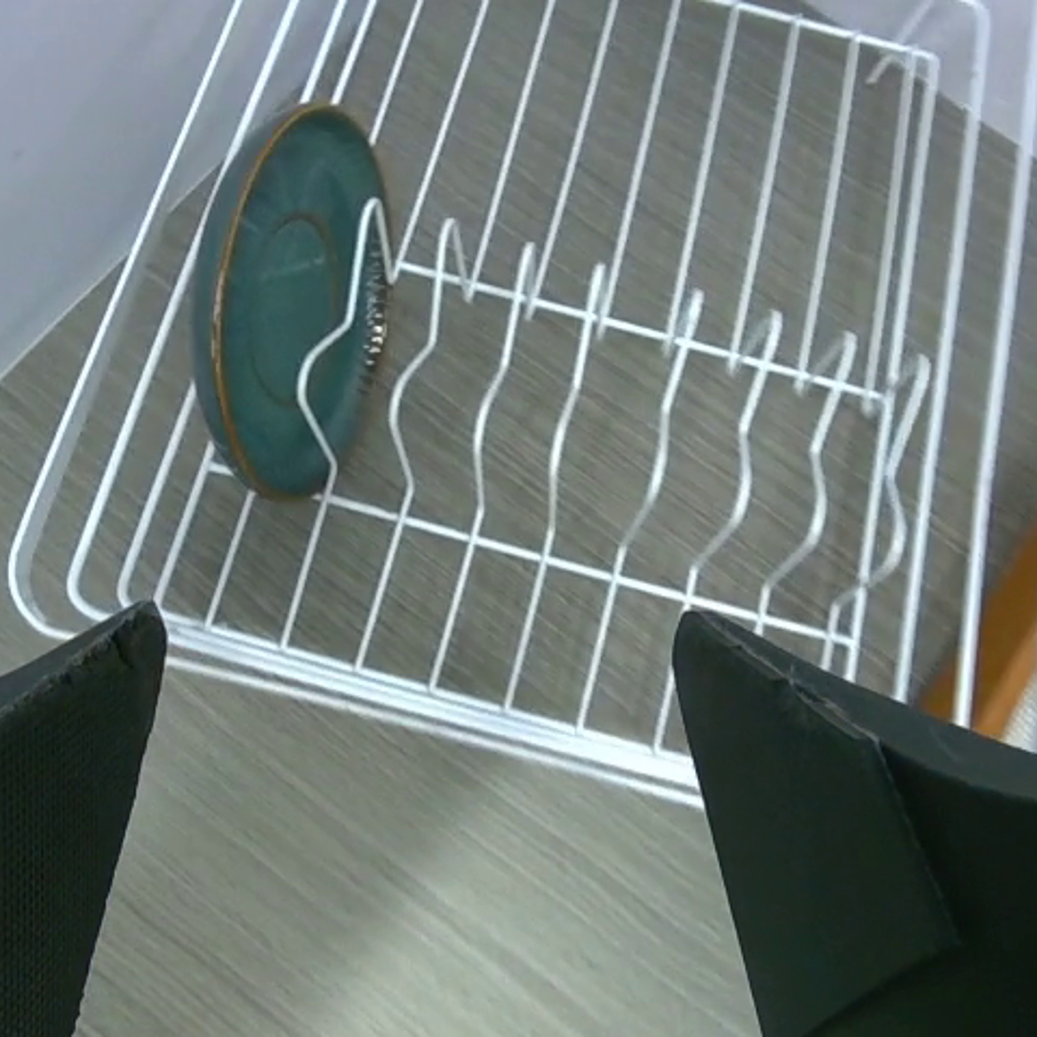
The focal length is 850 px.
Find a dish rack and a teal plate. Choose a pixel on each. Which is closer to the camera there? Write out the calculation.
Dish rack: at (618, 714), depth ≈ 34.8 cm
Teal plate: at (284, 292), depth ≈ 27.8 cm
Comparison: 27.8 < 34.8
Closer: teal plate
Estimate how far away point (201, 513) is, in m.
0.35
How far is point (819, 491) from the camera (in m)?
0.37
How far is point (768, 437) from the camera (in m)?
0.38
